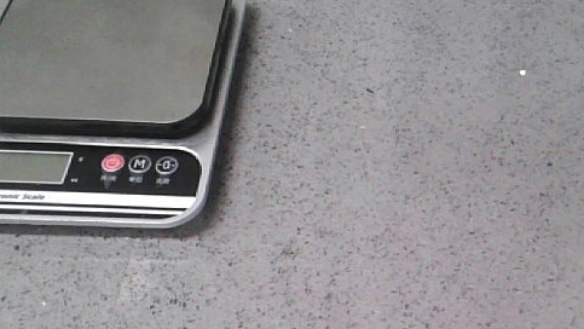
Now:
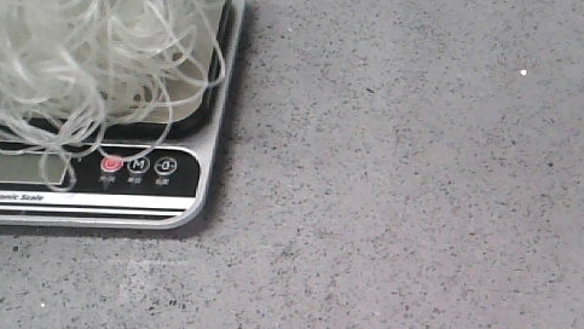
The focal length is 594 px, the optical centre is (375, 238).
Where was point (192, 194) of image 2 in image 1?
[193, 193]
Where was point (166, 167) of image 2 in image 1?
[167, 166]
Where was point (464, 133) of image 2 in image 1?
[464, 133]
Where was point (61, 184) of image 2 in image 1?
[62, 183]
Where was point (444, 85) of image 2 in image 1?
[443, 85]
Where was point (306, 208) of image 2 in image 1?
[306, 207]
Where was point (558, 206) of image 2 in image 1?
[556, 205]
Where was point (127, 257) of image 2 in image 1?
[128, 256]
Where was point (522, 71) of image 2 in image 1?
[522, 72]
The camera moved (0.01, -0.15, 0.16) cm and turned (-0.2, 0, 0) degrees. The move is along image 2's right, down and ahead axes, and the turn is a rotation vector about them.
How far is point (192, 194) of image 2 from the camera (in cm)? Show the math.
In image 1: (193, 193)
Lens distortion: small
Corrected for the turn = (193, 193) rotated by (0.2, 0, 0) degrees = (193, 191)
Shift in y = 191 − 194 = -3 px, too small to triangulate
Depth by eye ≈ 32.2 cm
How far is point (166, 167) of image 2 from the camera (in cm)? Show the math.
In image 1: (167, 166)
Lens distortion: small
Corrected for the turn = (167, 166) rotated by (0.2, 0, 0) degrees = (167, 164)
Shift in y = 164 − 167 = -3 px, too small to triangulate
Depth by eye ≈ 33.0 cm
